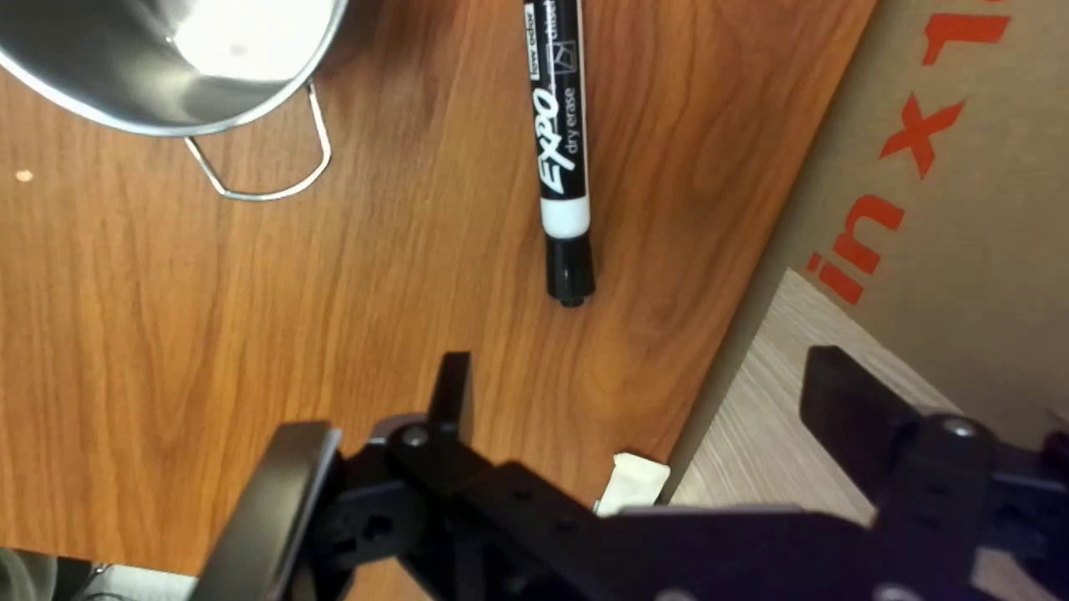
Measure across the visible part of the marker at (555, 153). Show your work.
True size ≈ 1.6 cm
Edge pixels: (538, 154), (586, 152)
Apparent size = √((586 − 538)² + (154 − 152)²) = 48 px
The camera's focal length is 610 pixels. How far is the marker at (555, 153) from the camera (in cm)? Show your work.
Depth = focal length × true size / apparent size = 610 × 1.6 / 48 = 20.3 cm
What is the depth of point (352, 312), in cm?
23.4
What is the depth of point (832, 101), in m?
0.203
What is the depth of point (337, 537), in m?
0.102
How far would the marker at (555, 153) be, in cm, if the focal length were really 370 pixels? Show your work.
Depth = focal length × true size / apparent size = 370 × 1.6 / 48 = 12.3 cm
